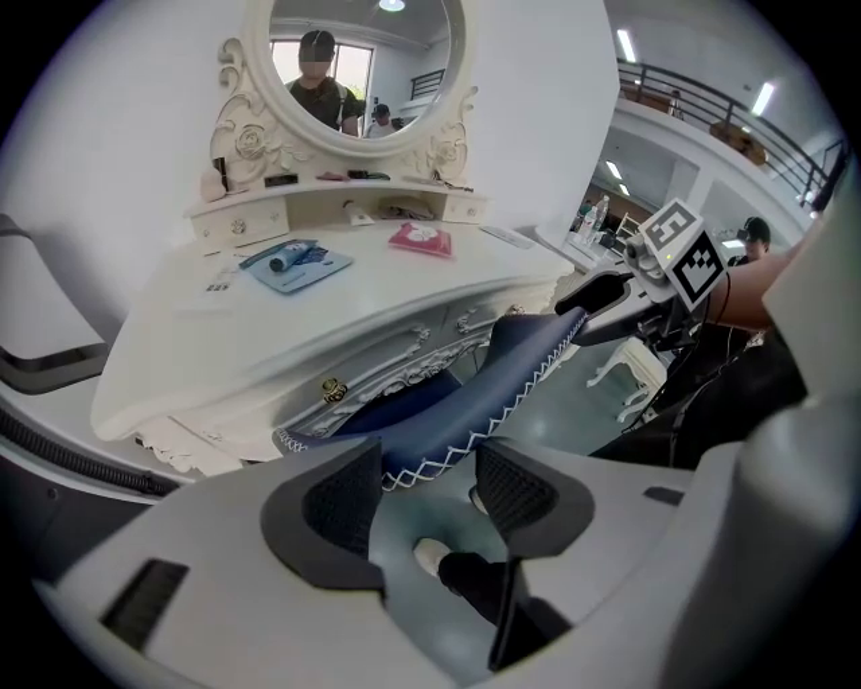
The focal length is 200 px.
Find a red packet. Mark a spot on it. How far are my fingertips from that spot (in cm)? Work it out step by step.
Where the fingertips would meet: pixel (443, 436), depth ≈ 11.0 cm
Red packet: pixel (421, 237), depth ≈ 32.8 cm
Ahead = object depth − fingertip depth = 32.8 − 11.0 = 21.8 cm
Right of the fingertips ≈ -2.2 cm
Down from the fingertips ≈ -23.7 cm
Distance = √(ahead² + right² + down²) = √(21.8² + (-2.2)² + (-23.7)²) = 32.3 cm
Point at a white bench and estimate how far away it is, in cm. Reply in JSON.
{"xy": [269, 335], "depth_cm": 16.2}
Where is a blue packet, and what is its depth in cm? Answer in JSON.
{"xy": [297, 260], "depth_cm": 24.0}
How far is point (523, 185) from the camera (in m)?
0.736
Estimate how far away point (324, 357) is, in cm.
20.1
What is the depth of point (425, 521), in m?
0.637
